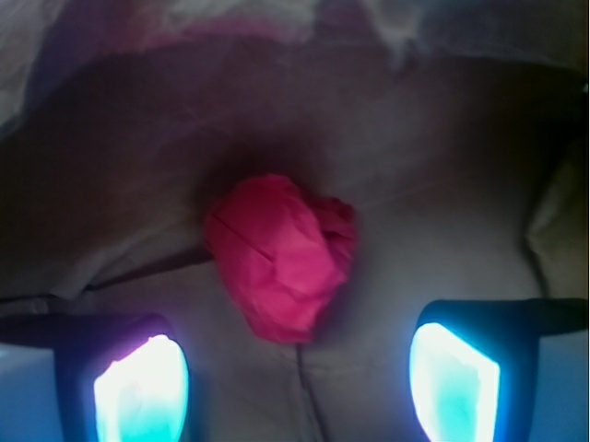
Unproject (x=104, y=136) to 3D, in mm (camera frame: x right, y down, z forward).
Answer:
(-43, -22, 73)

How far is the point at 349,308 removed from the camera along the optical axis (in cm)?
12.2

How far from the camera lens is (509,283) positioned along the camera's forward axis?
11.3 cm

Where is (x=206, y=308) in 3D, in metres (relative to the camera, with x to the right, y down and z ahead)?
(-0.031, 0.035, 0.127)

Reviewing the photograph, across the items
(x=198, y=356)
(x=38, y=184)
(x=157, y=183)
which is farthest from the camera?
(x=198, y=356)

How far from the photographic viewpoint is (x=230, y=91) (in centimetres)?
7.6

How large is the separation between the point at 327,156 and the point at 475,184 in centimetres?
6.4

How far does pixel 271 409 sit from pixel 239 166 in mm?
95

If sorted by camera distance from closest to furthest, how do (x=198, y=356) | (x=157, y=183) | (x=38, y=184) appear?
(x=38, y=184) < (x=157, y=183) < (x=198, y=356)

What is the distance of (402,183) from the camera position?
12.5 centimetres

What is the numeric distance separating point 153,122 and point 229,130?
2.1 centimetres

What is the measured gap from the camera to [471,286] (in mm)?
116

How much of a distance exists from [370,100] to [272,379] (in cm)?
11.0

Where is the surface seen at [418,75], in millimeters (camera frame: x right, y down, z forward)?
(43, -47, 93)

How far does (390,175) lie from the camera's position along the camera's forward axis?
0.12m

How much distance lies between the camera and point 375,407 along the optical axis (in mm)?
113

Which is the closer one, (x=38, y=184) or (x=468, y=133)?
(x=38, y=184)

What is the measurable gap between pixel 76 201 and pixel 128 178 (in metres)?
0.02

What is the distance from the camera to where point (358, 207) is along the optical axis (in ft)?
0.42

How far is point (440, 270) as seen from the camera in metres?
0.12

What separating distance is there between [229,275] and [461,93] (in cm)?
10.2

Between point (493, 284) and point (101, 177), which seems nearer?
point (101, 177)

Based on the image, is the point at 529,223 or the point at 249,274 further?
the point at 529,223
